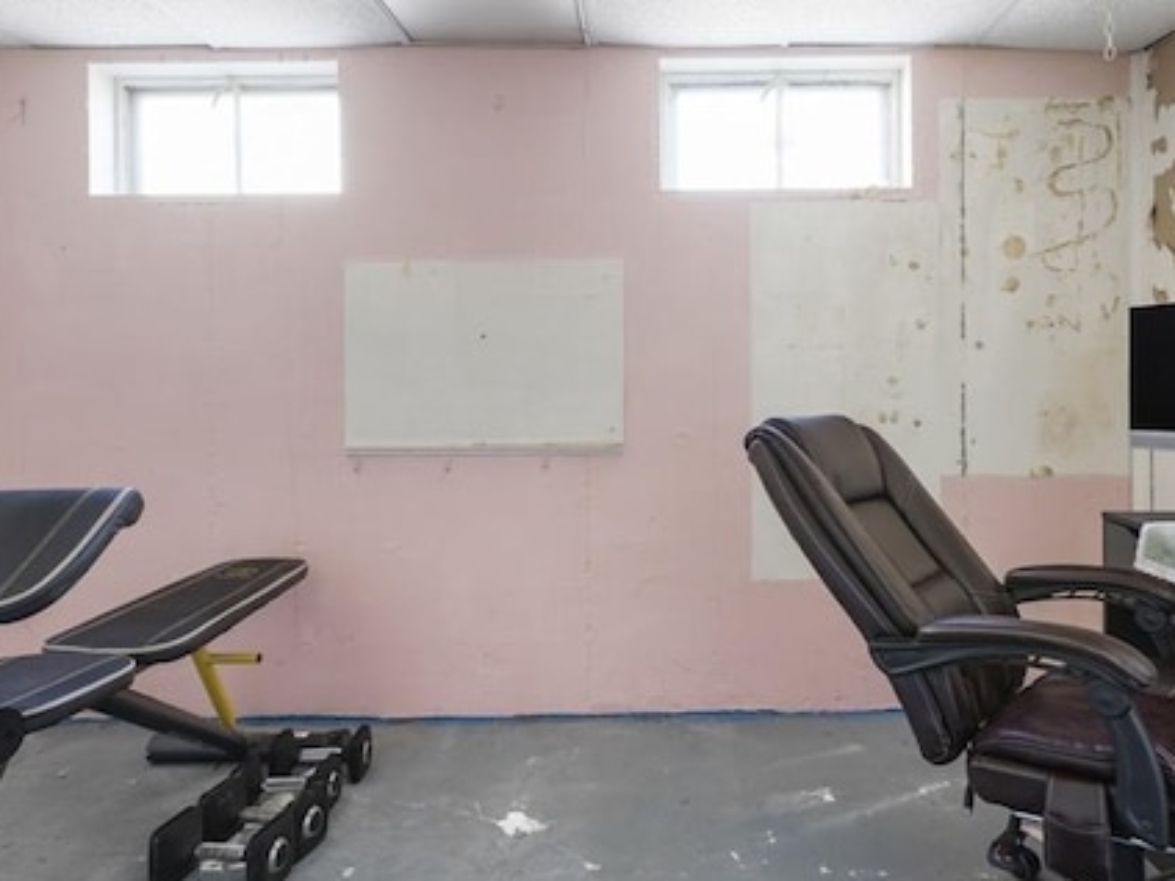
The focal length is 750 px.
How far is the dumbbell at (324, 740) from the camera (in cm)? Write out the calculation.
Endpoints: (281, 731), (373, 731)
Actual size: about 27.2 cm
Size in pixels = 373 - 281 = 92 px
Depth = focal length * actual size / size in pixels = 750 * 27.2 / 92 = 221.7 cm
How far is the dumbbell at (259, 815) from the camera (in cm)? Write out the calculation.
Endpoints: (201, 856), (331, 773)
Actual size: about 39.9 cm
Size in pixels = sqrt((331 - 201)^2 + (856 - 773)^2) = 154 px
Depth = focal length * actual size / size in pixels = 750 * 39.9 / 154 = 194.3 cm
